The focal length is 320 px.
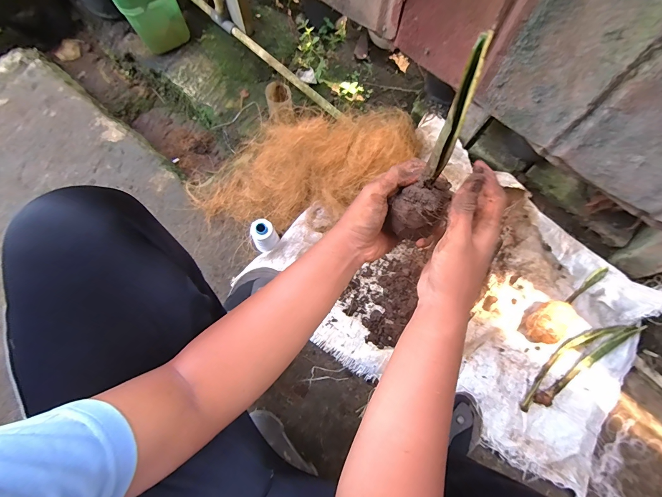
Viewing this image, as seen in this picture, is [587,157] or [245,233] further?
[245,233]

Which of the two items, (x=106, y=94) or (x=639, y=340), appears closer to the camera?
(x=639, y=340)

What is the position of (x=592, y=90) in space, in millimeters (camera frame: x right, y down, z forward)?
(400, -243, 489)

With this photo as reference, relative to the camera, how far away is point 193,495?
0.343 metres

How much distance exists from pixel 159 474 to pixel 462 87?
427mm

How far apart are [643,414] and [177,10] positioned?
1517mm

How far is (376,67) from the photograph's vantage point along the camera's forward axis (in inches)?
37.13

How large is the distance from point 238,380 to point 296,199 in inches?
19.76

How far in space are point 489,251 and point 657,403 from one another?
29.87 inches

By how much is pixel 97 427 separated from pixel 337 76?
3.146ft

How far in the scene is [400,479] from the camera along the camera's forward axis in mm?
290

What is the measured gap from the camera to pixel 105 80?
3.333 feet

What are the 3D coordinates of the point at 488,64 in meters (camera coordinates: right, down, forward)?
(0.278, -0.325, 0.564)

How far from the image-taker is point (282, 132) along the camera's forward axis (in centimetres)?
78.2

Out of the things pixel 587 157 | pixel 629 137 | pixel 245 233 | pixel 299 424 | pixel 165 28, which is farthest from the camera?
pixel 165 28

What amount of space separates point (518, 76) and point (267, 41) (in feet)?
2.190

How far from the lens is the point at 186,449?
32.3 centimetres

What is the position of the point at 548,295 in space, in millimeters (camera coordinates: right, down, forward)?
(522, 112, 768)

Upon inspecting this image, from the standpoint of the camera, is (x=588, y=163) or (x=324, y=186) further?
(x=324, y=186)

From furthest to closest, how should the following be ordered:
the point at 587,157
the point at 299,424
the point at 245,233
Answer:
the point at 245,233 → the point at 299,424 → the point at 587,157

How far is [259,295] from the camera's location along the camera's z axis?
370 millimetres

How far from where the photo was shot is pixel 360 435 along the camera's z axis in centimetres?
33.3

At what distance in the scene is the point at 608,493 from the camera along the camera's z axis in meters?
0.644
